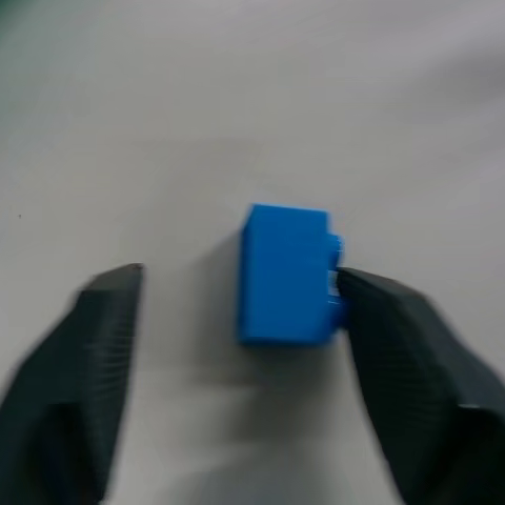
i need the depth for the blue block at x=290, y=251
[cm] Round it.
roughly 10 centimeters

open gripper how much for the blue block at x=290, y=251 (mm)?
roughly 21 millimeters

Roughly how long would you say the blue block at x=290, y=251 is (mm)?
roughly 33 millimeters

